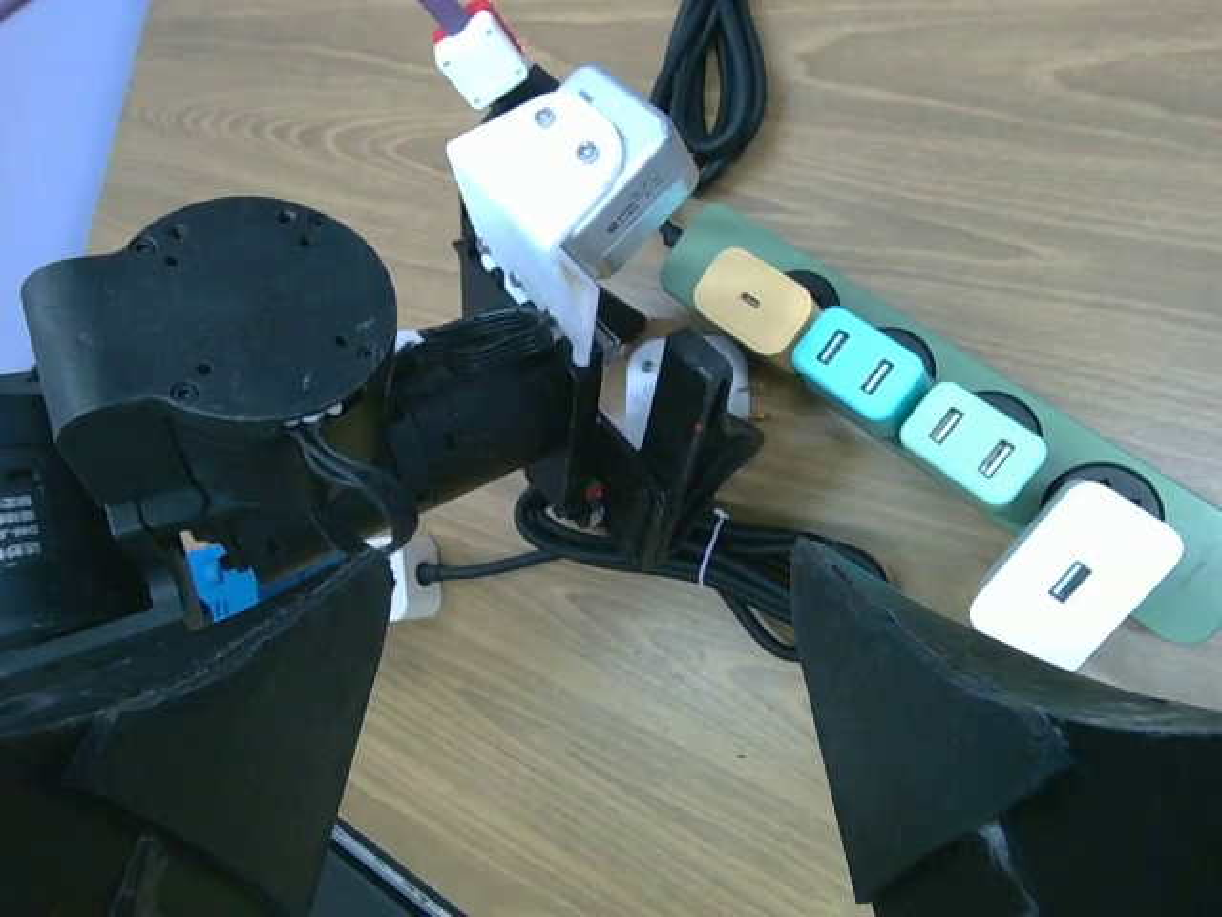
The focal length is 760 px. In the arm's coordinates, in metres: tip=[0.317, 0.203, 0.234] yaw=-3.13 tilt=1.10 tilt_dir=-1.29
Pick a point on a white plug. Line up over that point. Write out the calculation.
White plug: at (1093, 554)
Spot straight below the gripper: (821, 571)
Gap right in the picture ~ 0.095 m
Gap up in the picture ~ 0.003 m
Picture right, in the arm's axes = (cos(yaw), sin(yaw)) = (cos(-3.13), sin(-3.13)) = (-1.000, -0.012)
Picture up, in the arm's axes = (-sin(yaw), cos(yaw)) = (0.012, -1.000)
Move = gap right * picture right + gap up * picture up = 0.095 * (-1.000, -0.012) + 0.003 * (0.012, -1.000) = (-0.095, -0.004) m
Goal = tip + move = (0.317, 0.203) + (-0.095, -0.004) = (0.222, 0.199) m
Length of the move = sqrt((-0.095)**2 + (-0.004)**2) = 0.095 m
Lined up already (within 0.02 m)? 0.095 >= 0.02, so no
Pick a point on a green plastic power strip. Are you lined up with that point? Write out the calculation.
Green plastic power strip: at (1180, 610)
Spot straight below the gripper: (821, 571)
Gap right in the picture ~ 0.124 m
Gap up in the picture ~ -0.014 m
Picture right, in the arm's axes = (cos(yaw), sin(yaw)) = (cos(-3.13), sin(-3.13)) = (-1.000, -0.012)
Picture up, in the arm's axes = (-sin(yaw), cos(yaw)) = (0.012, -1.000)
Move = gap right * picture right + gap up * picture up = 0.124 * (-1.000, -0.012) + (-0.014) * (0.012, -1.000) = (-0.124, 0.013) m
Goal = tip + move = (0.317, 0.203) + (-0.124, 0.013) = (0.193, 0.216) m
Length of the move = sqrt((-0.124)**2 + 0.013**2) = 0.125 m
Lined up (within 0.02 m)? 0.125 >= 0.02, so no
